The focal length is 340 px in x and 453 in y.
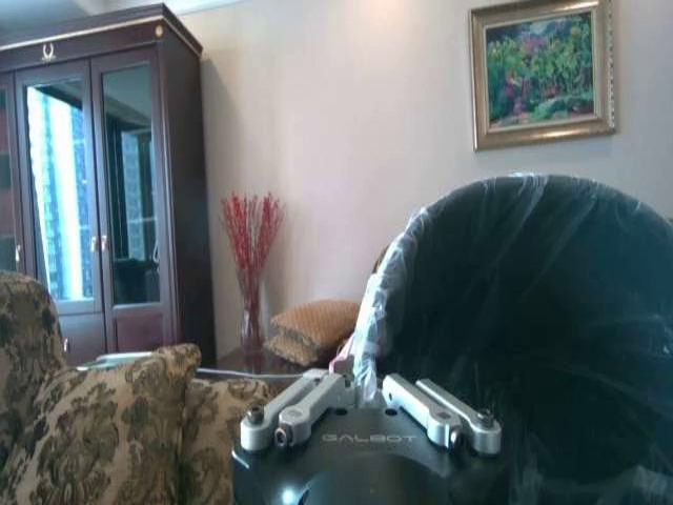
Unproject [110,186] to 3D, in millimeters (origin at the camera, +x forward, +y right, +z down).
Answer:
(2055, -1392, -314)

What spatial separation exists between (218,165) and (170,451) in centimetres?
186.8

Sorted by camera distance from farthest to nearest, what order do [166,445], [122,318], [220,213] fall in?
[220,213] > [122,318] > [166,445]

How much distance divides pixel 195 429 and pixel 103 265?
1637 millimetres

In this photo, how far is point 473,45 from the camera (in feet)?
6.97

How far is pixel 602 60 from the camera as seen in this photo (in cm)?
202.5

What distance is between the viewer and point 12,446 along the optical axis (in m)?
0.86

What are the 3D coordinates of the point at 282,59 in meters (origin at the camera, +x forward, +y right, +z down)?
(2.329, -0.403, -1.005)

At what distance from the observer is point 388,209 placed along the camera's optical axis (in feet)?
7.29

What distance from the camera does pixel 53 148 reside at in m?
2.12

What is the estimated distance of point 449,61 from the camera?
217.7cm

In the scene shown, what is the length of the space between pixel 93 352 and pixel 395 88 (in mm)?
2239

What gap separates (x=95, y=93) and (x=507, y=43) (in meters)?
2.52

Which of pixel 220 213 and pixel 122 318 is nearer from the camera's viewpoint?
pixel 122 318

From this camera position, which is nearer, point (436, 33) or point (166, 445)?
point (166, 445)

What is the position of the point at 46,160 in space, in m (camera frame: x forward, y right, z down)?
(2.127, -1.843, -0.448)

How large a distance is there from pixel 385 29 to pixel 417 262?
7.483ft

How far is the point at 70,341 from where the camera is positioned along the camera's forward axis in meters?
2.06

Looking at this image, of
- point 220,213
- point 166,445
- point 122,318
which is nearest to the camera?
point 166,445

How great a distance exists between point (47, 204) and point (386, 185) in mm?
2133

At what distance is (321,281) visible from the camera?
227.5 centimetres

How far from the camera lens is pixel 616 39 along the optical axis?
2.04 m
